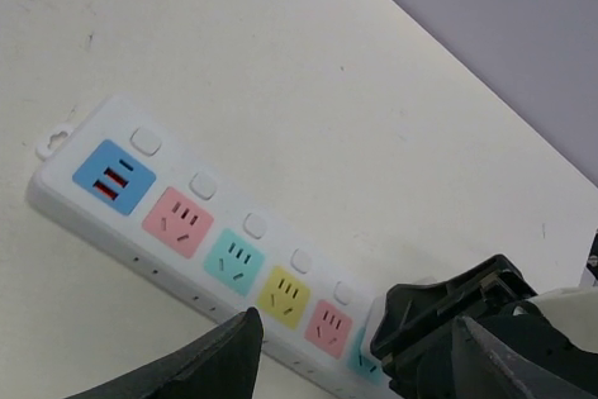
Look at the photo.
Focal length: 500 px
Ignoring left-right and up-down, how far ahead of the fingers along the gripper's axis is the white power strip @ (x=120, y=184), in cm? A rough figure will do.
13 cm from the fingertips.
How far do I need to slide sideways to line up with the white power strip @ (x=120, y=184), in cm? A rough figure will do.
From here, 14 cm to the left.
